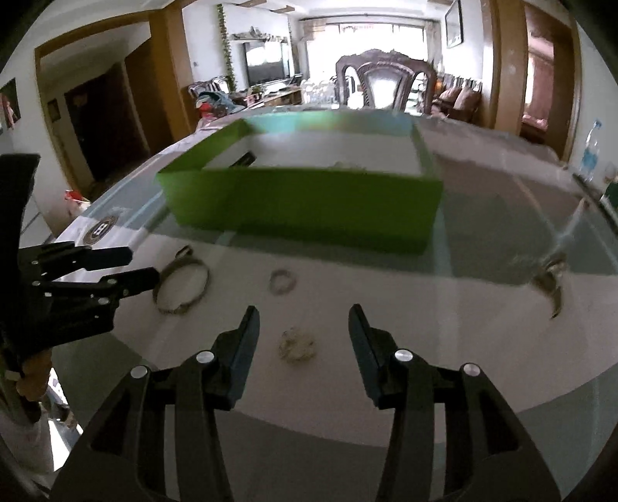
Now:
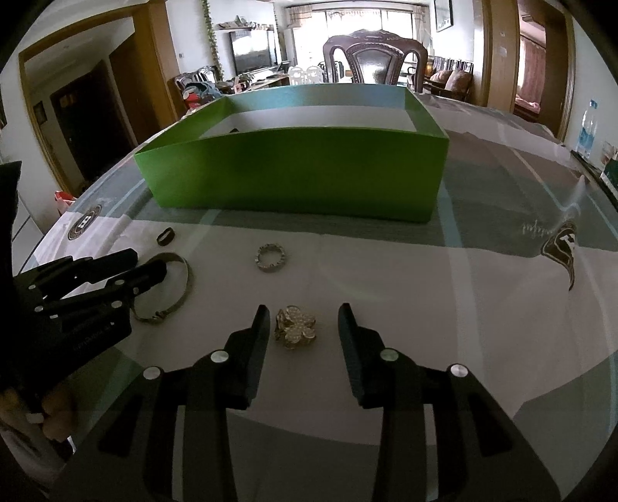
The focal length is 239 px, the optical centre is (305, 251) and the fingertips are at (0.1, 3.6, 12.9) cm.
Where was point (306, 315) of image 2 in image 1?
[310, 333]
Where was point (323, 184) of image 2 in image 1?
[330, 217]
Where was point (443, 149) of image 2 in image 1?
[438, 189]
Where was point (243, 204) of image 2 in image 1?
[255, 228]
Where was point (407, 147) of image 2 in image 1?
[405, 188]
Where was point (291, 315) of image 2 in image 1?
[295, 335]
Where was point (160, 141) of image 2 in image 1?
[178, 162]
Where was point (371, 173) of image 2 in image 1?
[373, 210]
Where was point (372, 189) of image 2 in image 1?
[373, 223]
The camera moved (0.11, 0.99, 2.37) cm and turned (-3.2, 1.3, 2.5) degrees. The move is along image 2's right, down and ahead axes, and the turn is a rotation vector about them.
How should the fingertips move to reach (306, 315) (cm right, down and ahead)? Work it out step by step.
Match in image 1: (310, 333)
Lens distortion: small
Corrected for the turn = (310, 333) rotated by (3.2, -1.3, -2.5) degrees = (308, 318)
Parallax in y = 318 − 315 = 3 px, too small to triangulate
Estimated depth ≈ 13.0 cm
Right of the camera = (x − centre x) × depth ÷ focal length = (306 − 305) × 13.0 ÷ 239 = 0.1 cm
Down from the camera = (y − centre y) × depth ÷ focal length = (315 − 251) × 13.0 ÷ 239 = 3.5 cm
Offset = (right, down, depth) − fingertips = (0.1, 3.5, 13.0) − (0.1, 3.6, 12.9) = (0.0, -0.1, 0.1) cm
If I closed now, would that point be between the fingertips? yes
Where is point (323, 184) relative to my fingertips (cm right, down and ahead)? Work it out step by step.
Match in image 1: (330, 217)
Lens distortion: too large to triangulate
Estimated depth ≈ 16.8 cm
Right of the camera ≈ 1.3 cm
Down from the camera ≈ -4.9 cm
Offset = (right, down, depth) − fingertips = (1.3, -4.9, 16.8) − (0.1, 3.6, 12.9) = (1.2, -8.5, 3.9) cm
If I closed now, would that point be between the fingertips? no
